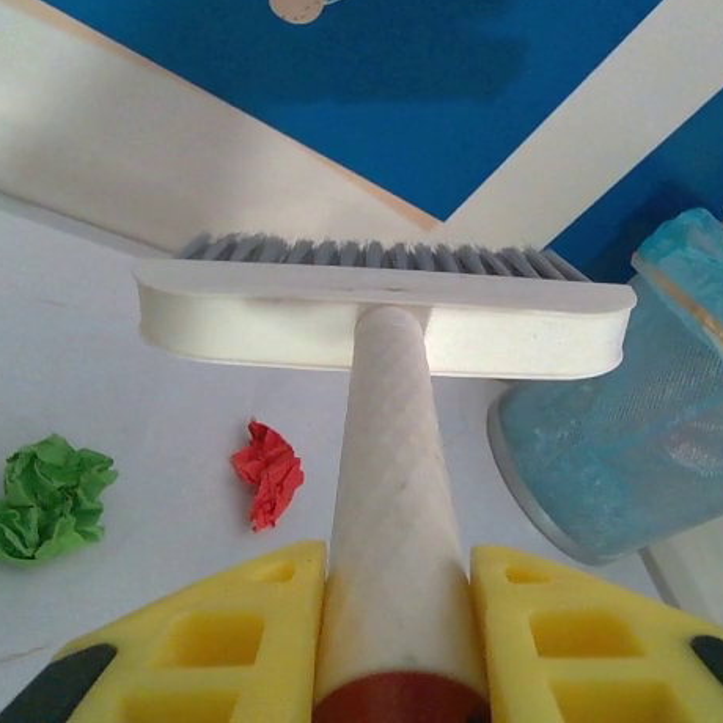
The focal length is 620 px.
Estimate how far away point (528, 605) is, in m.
0.073
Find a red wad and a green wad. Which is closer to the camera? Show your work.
Red wad: pixel (267, 472), depth ~ 38.6 cm
Green wad: pixel (32, 503), depth ~ 28.4 cm
Comparison: 28.4 < 38.6
Closer: green wad
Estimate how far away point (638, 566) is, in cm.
69.0
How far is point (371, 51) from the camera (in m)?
0.435
